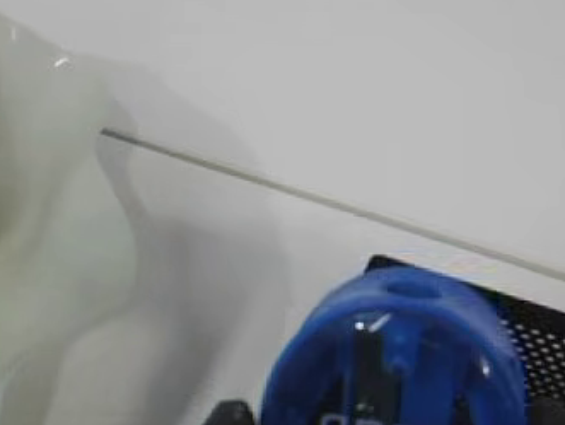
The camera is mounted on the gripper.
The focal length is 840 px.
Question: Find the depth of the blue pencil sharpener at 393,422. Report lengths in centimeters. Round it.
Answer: ~10 centimeters

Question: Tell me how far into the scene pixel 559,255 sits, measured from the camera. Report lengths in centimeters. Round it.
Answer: ~30 centimeters

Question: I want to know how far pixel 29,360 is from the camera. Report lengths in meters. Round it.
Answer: ~0.28 meters

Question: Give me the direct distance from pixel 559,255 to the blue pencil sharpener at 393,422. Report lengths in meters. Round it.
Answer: ~0.21 meters

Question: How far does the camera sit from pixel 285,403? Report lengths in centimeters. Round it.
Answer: ~11 centimeters

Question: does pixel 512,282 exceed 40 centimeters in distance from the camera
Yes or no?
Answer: no

